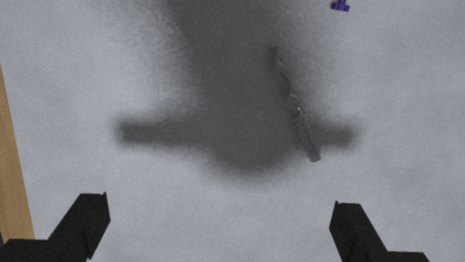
The spot at x=460, y=220 relative to the end effector axis, up/down, as seen from the wrist camera? [cm] Just the number. Use signs: + is up.

-7.8

With respect to the gripper, is the spot at x=453, y=172 located on the left or on the right?

right

How much does the wrist need to advance for the fingertips to be even with the spot at x=185, y=185? [cm] Just the number.

6.9

Forward distance along the gripper's axis, fingertips to the spot at x=460, y=220? [cm] Just the number.

7.9

Where's the spot at x=185, y=185 relative to the claw, left or right?

left

